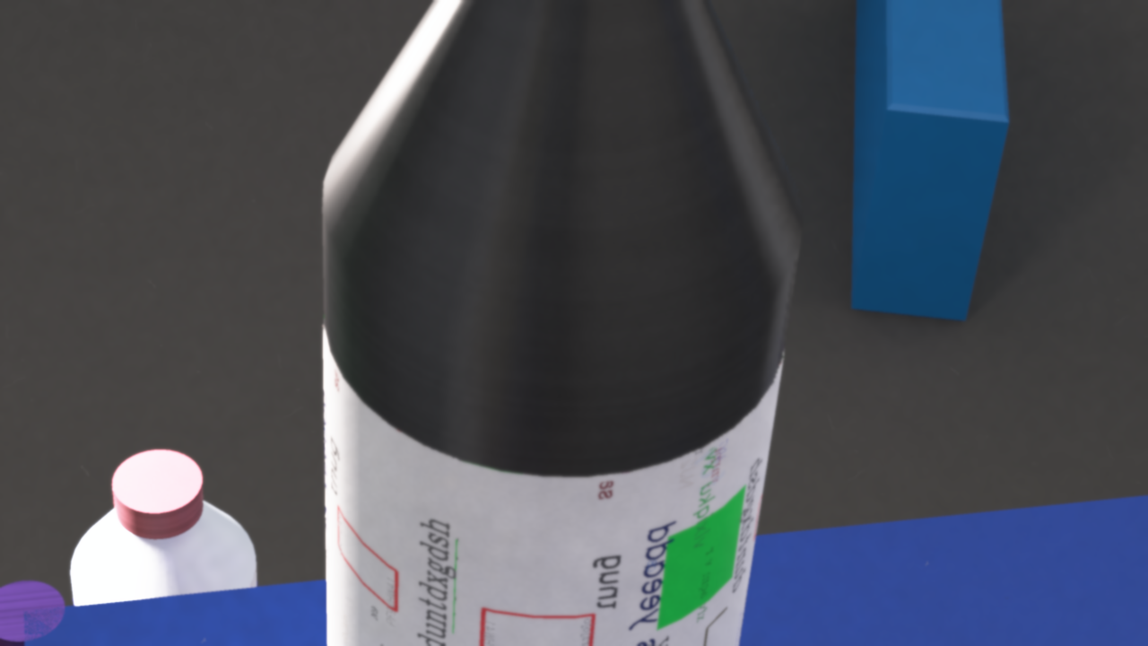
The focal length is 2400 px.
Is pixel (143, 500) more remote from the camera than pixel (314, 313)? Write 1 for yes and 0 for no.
0

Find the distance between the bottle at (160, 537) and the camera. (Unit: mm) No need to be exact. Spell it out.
Eight hundred sixteen millimetres.

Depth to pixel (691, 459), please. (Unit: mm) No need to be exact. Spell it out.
Three hundred thirty-nine millimetres.

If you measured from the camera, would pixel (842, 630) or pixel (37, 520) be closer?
Pixel (842, 630).

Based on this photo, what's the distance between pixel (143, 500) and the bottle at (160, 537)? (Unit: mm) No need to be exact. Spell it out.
Fifteen millimetres.

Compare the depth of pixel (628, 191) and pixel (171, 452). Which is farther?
Pixel (171, 452).

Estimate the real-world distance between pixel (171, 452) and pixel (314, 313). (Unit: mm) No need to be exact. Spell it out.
One thousand two hundred forty millimetres.

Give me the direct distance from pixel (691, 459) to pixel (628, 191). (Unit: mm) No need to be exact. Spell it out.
Forty-five millimetres.

